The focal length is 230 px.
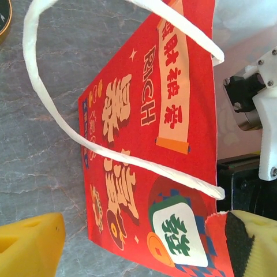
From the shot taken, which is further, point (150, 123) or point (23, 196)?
point (23, 196)

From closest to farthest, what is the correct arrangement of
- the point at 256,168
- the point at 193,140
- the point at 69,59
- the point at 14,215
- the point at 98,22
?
the point at 193,140 < the point at 256,168 < the point at 14,215 < the point at 69,59 < the point at 98,22

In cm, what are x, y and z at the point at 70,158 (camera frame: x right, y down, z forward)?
(-10.0, 3.0, 33.7)

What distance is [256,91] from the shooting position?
147 millimetres

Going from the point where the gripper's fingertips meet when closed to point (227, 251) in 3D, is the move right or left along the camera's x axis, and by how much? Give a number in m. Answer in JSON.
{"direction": "right", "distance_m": 0.040}

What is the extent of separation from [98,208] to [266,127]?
19.5cm

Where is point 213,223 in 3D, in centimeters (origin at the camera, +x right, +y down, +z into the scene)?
(3.6, 4.1, 10.9)

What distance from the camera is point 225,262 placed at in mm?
108

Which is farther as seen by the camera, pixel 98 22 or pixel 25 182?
pixel 98 22

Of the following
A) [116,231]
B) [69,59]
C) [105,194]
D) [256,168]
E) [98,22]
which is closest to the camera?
[256,168]

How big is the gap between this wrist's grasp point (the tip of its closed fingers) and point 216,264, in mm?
51

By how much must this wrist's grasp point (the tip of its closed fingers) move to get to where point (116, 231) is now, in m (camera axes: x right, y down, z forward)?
(-0.023, 0.053, 0.122)

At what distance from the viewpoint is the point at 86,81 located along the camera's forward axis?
0.384 m

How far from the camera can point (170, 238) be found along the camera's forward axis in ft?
0.455

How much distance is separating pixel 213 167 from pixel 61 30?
380 mm

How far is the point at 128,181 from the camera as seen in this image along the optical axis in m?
0.183

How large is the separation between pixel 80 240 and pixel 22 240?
27.2cm

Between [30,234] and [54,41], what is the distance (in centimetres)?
37.3

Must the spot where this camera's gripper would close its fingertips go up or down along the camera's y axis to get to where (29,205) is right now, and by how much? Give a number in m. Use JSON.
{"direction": "down", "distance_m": 0.053}

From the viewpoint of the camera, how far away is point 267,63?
0.146m

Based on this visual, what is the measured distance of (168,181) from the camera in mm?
136

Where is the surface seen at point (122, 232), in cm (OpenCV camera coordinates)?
(-1.4, 8.4, 20.4)

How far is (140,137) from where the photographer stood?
0.167m

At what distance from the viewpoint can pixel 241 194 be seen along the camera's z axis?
132mm

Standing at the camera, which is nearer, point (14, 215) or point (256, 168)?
point (256, 168)

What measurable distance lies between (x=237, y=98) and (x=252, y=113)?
14 millimetres

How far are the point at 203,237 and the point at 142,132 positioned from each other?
0.080 metres
